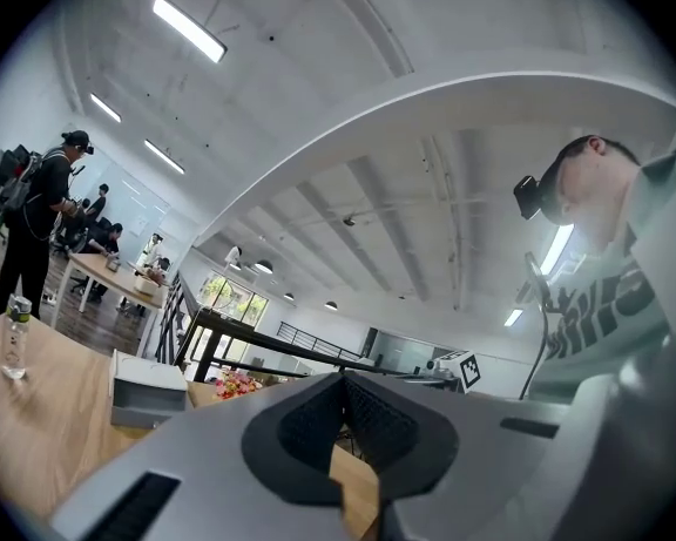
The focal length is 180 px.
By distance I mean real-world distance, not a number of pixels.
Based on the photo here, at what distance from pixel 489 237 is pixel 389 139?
2733 millimetres

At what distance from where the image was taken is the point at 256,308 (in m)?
7.216

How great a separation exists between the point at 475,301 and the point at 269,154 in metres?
6.075

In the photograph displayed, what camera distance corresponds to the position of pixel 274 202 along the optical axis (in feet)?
14.423

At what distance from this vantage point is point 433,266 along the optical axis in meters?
4.074

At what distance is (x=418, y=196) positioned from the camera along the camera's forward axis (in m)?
2.635

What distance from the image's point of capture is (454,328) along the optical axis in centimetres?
481.4

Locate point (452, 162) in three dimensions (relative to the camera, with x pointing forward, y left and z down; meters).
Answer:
(1.735, -1.351, -1.301)

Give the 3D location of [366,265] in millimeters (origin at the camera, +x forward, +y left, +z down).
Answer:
(5393, -880, -146)

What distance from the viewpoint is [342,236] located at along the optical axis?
14.757 ft

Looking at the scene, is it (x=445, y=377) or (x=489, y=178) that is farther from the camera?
(x=489, y=178)

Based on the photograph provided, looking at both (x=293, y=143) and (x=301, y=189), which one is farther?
(x=301, y=189)

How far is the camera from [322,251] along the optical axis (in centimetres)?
586.0

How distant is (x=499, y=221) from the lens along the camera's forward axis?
6.793 ft

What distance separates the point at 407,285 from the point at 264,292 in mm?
5875

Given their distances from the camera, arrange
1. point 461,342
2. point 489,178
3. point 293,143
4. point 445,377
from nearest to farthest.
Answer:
point 445,377
point 489,178
point 293,143
point 461,342

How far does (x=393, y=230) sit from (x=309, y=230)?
245.3cm

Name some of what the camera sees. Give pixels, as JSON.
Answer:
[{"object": "grey storage box", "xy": [144, 391]}, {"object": "small clear bottle", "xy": [15, 337]}]
